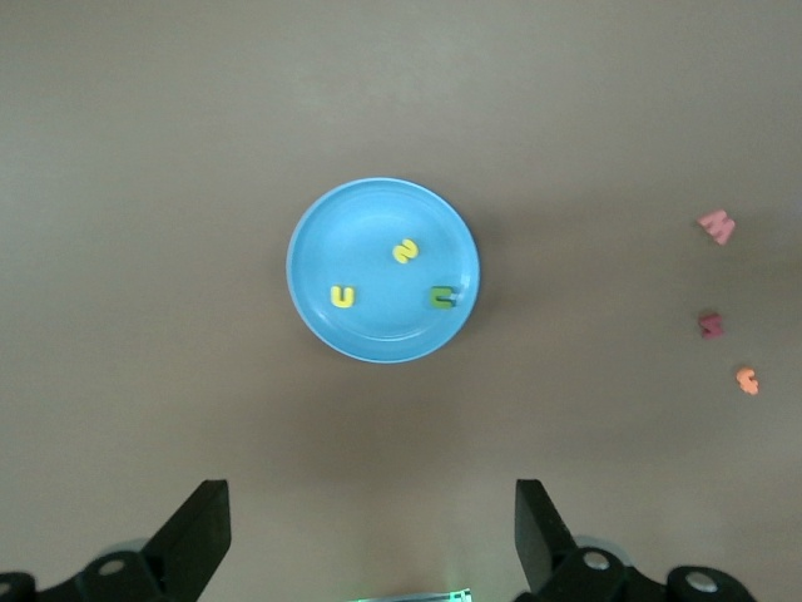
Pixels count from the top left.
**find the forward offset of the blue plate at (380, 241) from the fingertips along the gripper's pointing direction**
Roughly 35.5 cm.

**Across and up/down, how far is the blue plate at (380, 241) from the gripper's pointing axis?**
Left 1.6 cm and up 10.0 cm.

